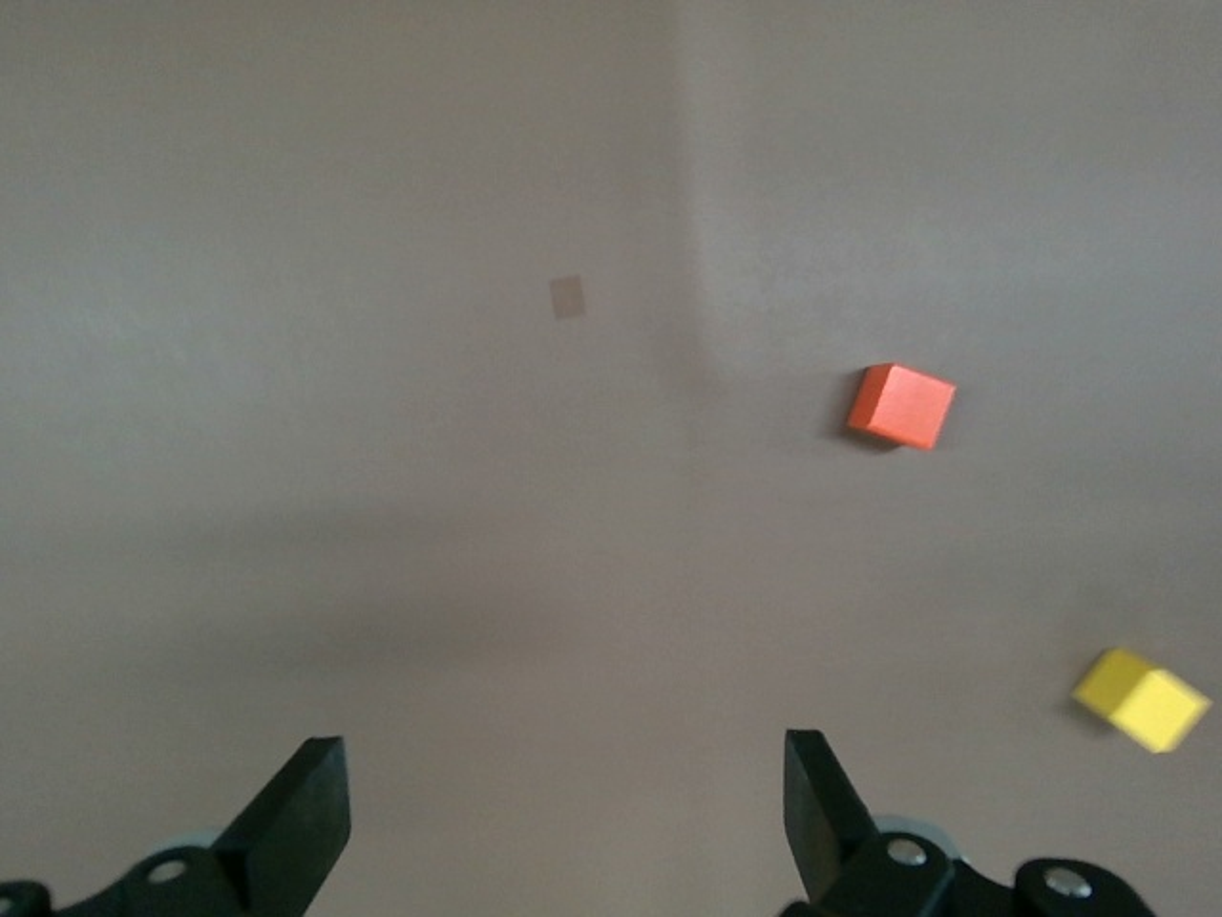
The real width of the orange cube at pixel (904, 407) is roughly 2.5 inches.
